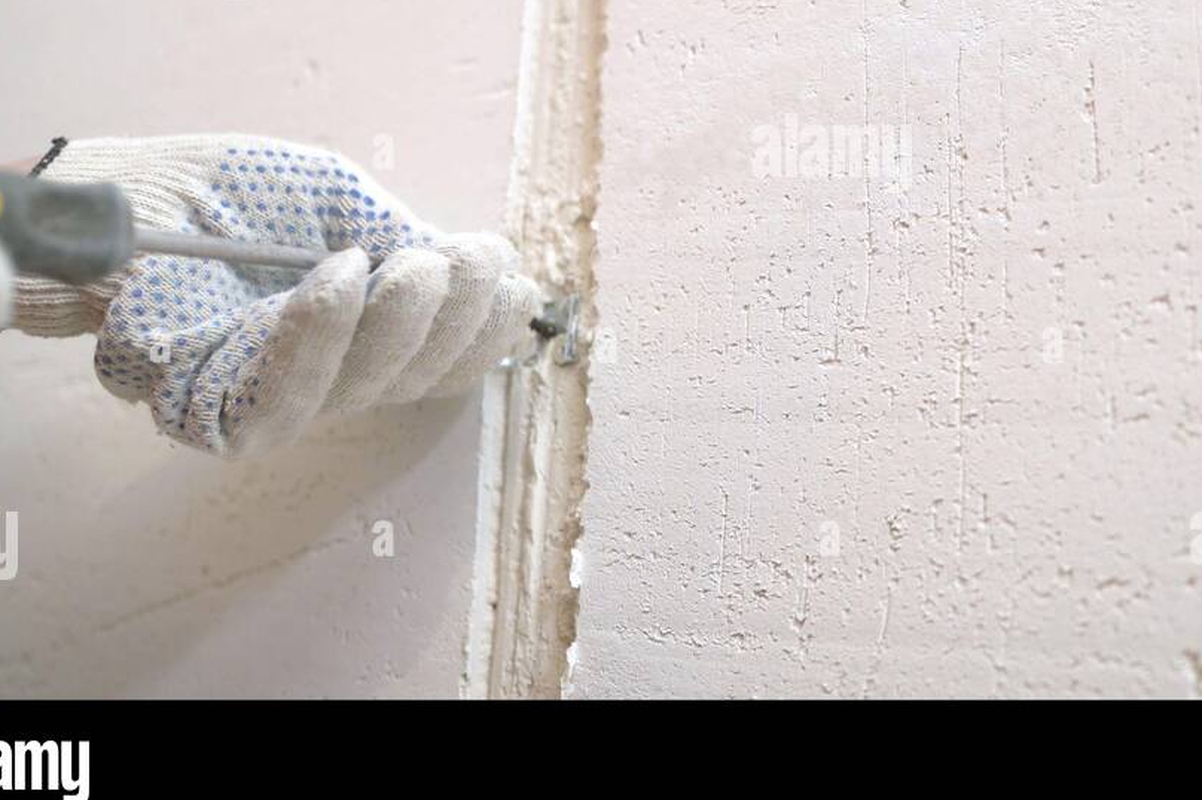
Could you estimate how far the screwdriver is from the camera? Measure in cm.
47.3
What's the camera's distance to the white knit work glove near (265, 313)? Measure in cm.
58.3
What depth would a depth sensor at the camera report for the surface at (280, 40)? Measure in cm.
79.7
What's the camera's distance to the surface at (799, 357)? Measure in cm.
63.9
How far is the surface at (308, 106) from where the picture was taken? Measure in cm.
77.7
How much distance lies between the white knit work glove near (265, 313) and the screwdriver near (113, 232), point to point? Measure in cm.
11.4
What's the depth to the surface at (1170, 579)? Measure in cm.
56.4
